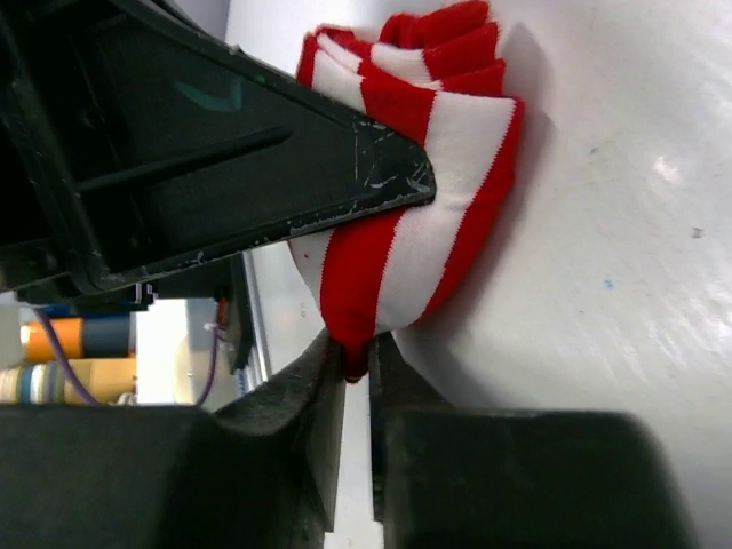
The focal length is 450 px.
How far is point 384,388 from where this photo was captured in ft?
0.283

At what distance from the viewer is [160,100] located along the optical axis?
100 millimetres

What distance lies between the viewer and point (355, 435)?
0.182m

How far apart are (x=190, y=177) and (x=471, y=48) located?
2.66 inches

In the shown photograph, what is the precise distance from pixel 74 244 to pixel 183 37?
1.98 inches

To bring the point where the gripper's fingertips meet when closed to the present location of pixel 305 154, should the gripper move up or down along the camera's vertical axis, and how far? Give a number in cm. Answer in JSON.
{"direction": "up", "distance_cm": 4.5}

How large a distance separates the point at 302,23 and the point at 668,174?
0.219m

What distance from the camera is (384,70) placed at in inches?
3.69

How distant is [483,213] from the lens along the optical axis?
10.0 centimetres

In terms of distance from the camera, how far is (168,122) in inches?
3.97

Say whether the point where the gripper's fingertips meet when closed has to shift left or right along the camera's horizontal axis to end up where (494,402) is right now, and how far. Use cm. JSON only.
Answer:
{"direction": "right", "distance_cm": 3.4}

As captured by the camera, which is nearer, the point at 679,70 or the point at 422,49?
the point at 679,70

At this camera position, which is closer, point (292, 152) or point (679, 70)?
point (679, 70)

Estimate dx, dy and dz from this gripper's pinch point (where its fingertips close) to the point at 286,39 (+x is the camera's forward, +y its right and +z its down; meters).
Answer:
(0.114, -0.047, -0.156)

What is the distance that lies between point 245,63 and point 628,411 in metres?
0.100

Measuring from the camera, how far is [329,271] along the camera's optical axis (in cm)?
11.7

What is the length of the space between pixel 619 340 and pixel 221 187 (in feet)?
0.289

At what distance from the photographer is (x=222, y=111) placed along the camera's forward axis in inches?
3.92

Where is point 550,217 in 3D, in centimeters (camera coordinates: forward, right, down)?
(9.0, 3.5, -1.1)

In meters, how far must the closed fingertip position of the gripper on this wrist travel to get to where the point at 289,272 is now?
0.129

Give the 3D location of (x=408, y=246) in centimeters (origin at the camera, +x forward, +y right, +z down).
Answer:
(10.6, 0.8, -0.6)

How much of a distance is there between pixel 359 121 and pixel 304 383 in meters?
0.057

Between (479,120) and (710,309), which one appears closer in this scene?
(710,309)

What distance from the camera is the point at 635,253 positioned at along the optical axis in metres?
0.074

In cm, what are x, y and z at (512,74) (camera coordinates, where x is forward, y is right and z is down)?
(9.9, 3.0, -4.4)
